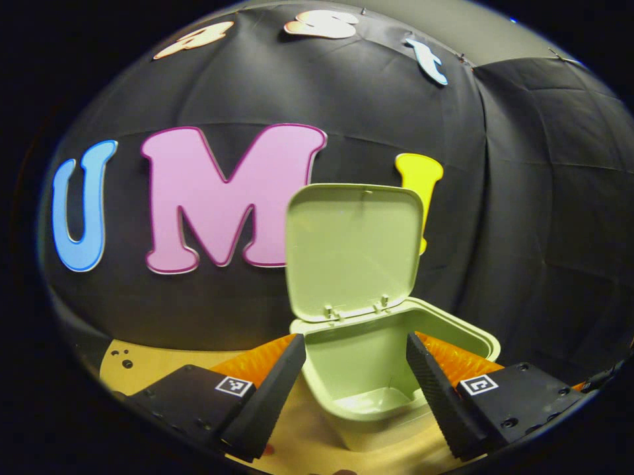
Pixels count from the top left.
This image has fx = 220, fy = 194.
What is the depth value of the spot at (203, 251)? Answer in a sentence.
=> The photo places the spot at (203, 251) at a depth of 365 millimetres.
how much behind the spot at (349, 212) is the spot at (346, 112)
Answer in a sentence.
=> The offset in depth of the spot at (346, 112) relative to the spot at (349, 212) is 131 millimetres.
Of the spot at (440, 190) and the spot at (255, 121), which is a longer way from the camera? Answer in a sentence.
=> Comparing the spot at (255, 121) and the spot at (440, 190), the more distant object is the spot at (440, 190).
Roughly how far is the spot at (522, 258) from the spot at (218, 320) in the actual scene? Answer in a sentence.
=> Between the spot at (522, 258) and the spot at (218, 320), the distance is 858 millimetres.
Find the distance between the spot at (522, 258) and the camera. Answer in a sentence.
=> The distance from the camera to the spot at (522, 258) is 411 millimetres.
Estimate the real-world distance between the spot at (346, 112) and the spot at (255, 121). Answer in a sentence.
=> The spot at (346, 112) and the spot at (255, 121) sit about 190 millimetres from each other.
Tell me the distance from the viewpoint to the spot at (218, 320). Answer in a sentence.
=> The distance between the lens and the spot at (218, 320) is 415 millimetres.
